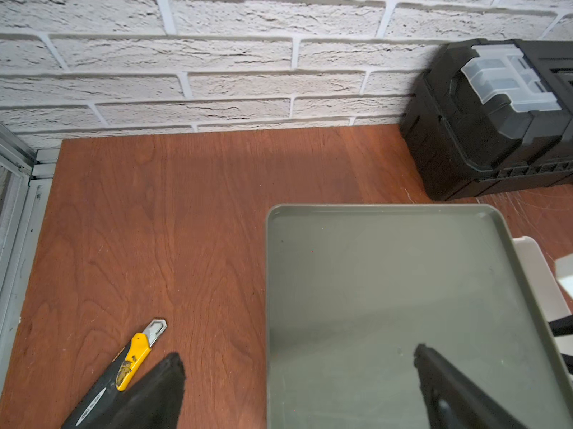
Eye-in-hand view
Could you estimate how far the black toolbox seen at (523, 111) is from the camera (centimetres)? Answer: 31.1cm
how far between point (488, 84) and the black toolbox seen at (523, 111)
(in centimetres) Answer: 5.8cm
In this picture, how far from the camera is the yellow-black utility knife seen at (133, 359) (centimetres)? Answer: 31.1cm
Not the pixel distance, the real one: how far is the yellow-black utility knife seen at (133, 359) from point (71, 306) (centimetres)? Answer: 12.2cm
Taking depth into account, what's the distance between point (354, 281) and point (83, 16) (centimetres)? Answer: 43.3cm
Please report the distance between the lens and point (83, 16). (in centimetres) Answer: 32.3cm
